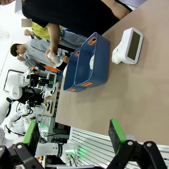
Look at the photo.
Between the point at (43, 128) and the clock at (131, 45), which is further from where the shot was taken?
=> Looking at the clock at (131, 45) and the point at (43, 128), the one further back is the point at (43, 128).
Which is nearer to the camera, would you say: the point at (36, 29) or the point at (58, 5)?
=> Comparing the point at (36, 29) and the point at (58, 5), the smaller distance from the camera belongs to the point at (58, 5).
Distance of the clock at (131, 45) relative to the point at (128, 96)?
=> The direct distance between the point at (128, 96) and the clock at (131, 45) works out to 19.3 cm.
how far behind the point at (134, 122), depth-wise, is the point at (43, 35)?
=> How much farther the point at (43, 35) is than the point at (134, 122) from the camera: 176.7 cm.
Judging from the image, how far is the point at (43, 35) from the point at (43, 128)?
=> Going straight from the point at (43, 35) to the point at (43, 128) covers 172.0 cm.
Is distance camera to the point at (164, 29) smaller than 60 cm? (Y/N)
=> Y
